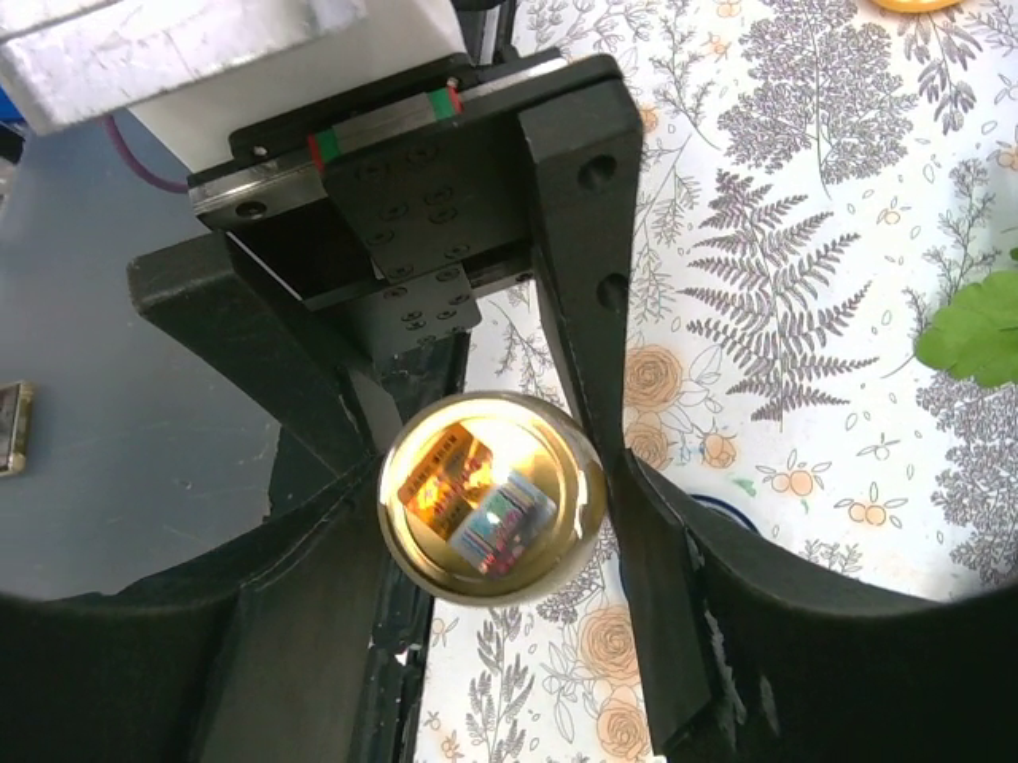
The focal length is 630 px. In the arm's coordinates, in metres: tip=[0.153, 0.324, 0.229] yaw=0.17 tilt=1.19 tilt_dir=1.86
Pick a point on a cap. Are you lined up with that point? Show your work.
Cap: at (490, 498)
Where the gripper would land if lowered vertically: (503, 468)
Gap right in the image: about 0.008 m (measured parallel to the ground, though from here the point appears left of the landing spot)
Gap up in the image: about -0.012 m
Image right, in the arm's axes = (cos(yaw), sin(yaw)) = (cos(0.17), sin(0.17)) = (0.986, 0.169)
Image up, in the arm's axes = (-sin(yaw), cos(yaw)) = (-0.169, 0.986)
Move = gap right * image right + gap up * image up = 0.008 * (0.986, 0.169) + (-0.012) * (-0.169, 0.986) = (0.010, -0.010) m
Target = tip + move = (0.153, 0.324) + (0.010, -0.010) = (0.163, 0.314) m
Distance to move = sqrt(0.010^2 + (-0.010)^2) = 0.014 m
Lined up (within 0.02 m)? 0.014 < 0.02, so yes
